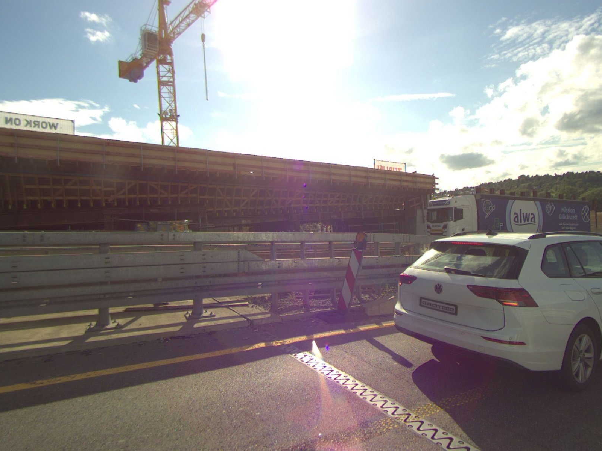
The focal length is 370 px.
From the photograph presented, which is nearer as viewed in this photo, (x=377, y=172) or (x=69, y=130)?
(x=69, y=130)

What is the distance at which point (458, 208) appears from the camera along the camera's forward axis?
985 inches

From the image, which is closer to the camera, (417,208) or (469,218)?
(469,218)

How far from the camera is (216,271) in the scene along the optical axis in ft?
18.6

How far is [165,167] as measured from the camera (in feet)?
70.4

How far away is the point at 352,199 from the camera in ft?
102

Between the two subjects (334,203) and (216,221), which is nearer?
(216,221)

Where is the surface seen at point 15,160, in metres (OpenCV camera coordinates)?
(-13.62, -2.99, 18.03)

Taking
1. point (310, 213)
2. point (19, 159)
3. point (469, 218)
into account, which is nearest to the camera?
point (19, 159)

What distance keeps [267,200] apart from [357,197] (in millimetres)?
8868

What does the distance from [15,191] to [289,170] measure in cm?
1603

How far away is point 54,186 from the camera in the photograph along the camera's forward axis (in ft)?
73.7

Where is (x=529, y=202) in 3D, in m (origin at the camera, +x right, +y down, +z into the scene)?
(17.71, -1.69, 28.29)

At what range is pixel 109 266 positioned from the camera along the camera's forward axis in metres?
5.09

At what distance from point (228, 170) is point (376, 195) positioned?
15803 mm

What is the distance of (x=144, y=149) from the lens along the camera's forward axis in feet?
67.4

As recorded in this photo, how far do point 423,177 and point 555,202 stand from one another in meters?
10.5

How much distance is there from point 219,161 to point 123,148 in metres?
5.19

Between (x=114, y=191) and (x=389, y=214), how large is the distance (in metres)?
23.3

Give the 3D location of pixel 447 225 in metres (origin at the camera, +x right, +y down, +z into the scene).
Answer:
(10.14, 0.02, 25.42)

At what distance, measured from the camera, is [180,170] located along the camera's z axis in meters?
22.3

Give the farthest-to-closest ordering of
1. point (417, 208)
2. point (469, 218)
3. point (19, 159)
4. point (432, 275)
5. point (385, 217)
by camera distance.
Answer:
point (385, 217)
point (417, 208)
point (469, 218)
point (19, 159)
point (432, 275)

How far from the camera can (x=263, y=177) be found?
985 inches
